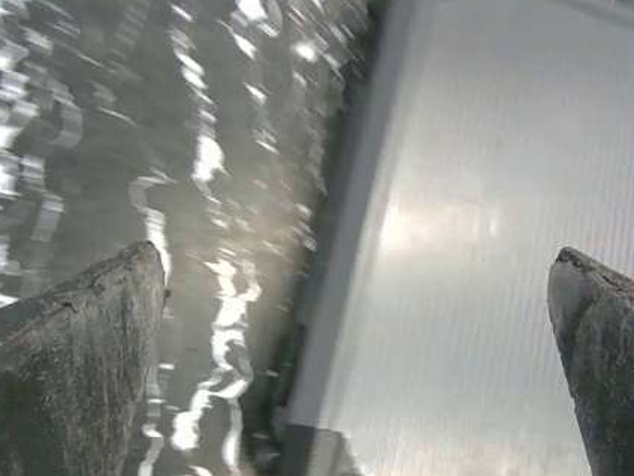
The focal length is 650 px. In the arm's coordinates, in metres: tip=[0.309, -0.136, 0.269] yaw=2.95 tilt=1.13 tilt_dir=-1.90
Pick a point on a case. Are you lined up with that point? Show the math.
Case: at (524, 132)
Where the gripper would land, going straight down: (242, 309)
Gap right in the picture ≈ 0.139 m
Gap up in the picture ≈ 0.093 m
Picture right, in the arm's axes = (cos(yaw), sin(yaw)) = (cos(2.95), sin(2.95)) = (-0.982, 0.190)
Picture up, in the arm's axes = (-sin(yaw), cos(yaw)) = (-0.190, -0.982)
Move = gap right × picture right + gap up × picture up = 0.139 × (-0.982, 0.190) + 0.093 × (-0.190, -0.982) = (-0.154, -0.065) m
New position = tip + move = (0.309, -0.136) + (-0.154, -0.065) = (0.155, -0.201) m
Length of the move = √((-0.154)² + (-0.065)²) = 0.167 m
Lined up (within 0.02 m)? 0.167 ≥ 0.02, so no
